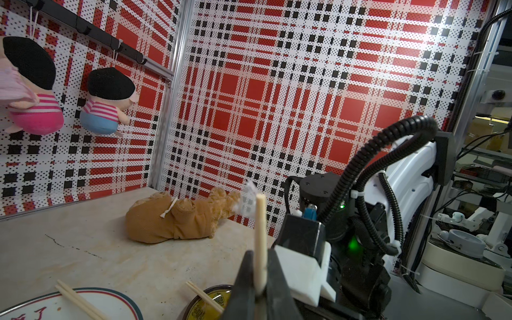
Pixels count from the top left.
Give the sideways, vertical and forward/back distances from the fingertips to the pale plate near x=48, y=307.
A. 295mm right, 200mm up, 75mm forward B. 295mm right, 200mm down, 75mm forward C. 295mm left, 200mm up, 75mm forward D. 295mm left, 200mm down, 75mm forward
D
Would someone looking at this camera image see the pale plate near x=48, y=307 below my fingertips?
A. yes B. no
A
